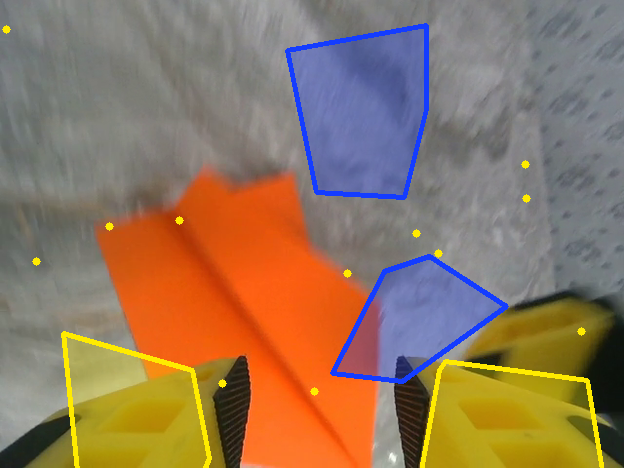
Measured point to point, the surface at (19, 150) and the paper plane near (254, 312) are 104 millimetres apart.
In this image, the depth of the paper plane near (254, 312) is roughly 172 millimetres.
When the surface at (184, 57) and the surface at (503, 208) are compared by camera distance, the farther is the surface at (503, 208).
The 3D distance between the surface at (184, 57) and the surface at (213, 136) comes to 34 millimetres.
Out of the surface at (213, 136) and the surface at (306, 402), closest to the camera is the surface at (213, 136).
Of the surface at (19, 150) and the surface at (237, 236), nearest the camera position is the surface at (19, 150).
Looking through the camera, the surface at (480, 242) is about 380 millimetres away.
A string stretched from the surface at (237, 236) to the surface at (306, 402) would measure 94 millimetres.
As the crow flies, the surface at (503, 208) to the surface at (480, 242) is 84 millimetres.
